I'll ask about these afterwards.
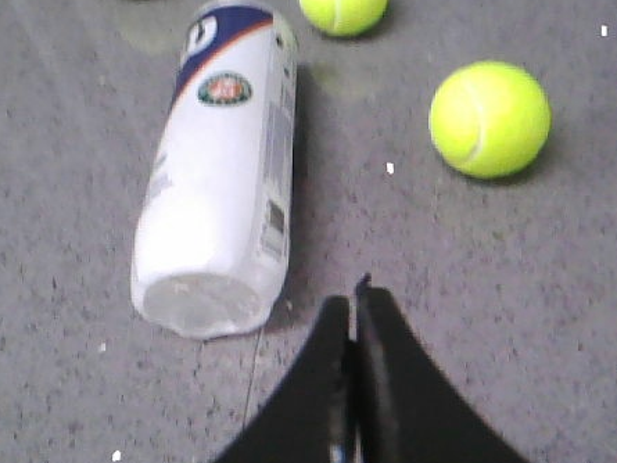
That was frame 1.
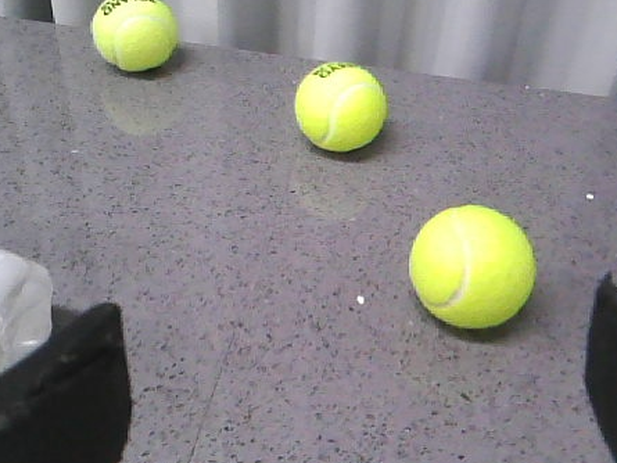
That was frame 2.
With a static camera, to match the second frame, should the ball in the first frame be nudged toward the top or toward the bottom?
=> toward the bottom
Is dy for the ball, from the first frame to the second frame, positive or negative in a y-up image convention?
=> negative
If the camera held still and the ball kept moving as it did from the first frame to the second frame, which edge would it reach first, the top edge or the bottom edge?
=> the bottom edge
